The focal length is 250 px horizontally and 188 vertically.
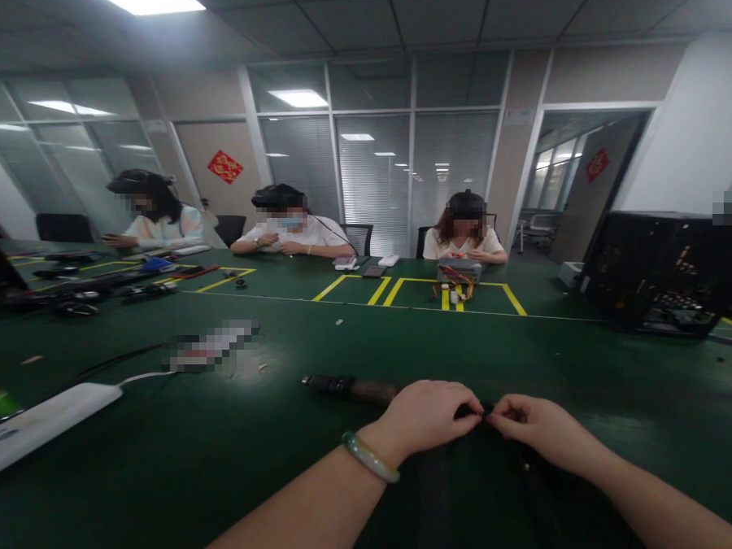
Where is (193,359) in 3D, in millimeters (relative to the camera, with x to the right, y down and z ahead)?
(-311, 208, 520)

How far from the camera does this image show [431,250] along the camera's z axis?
138.0cm

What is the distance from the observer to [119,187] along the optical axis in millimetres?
1512

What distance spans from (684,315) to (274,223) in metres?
1.462

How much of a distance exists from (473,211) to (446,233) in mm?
194

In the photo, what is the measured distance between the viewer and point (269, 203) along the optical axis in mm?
1234

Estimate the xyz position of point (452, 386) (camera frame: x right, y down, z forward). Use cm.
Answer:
(11.6, 20.0, 32.5)

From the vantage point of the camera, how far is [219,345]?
1.824ft

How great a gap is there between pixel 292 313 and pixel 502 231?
101.23 inches

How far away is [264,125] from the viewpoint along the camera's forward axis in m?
3.011

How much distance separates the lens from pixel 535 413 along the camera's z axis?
280mm

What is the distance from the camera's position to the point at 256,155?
10.937 feet

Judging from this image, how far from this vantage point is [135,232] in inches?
76.12

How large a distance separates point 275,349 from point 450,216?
3.390 feet

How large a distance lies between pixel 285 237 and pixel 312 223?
0.170m

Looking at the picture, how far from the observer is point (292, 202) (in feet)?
4.231

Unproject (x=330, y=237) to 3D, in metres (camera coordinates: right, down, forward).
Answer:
(-0.172, -0.254, 1.330)
